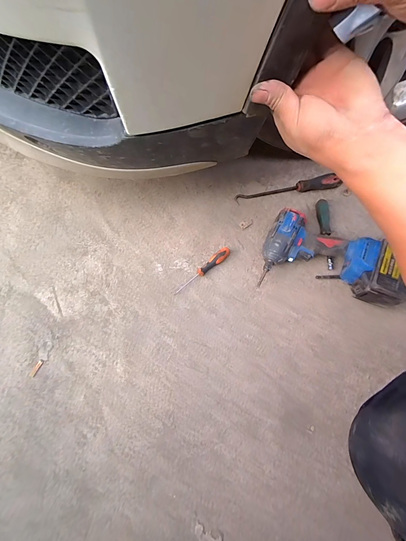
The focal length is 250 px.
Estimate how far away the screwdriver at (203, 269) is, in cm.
58.4
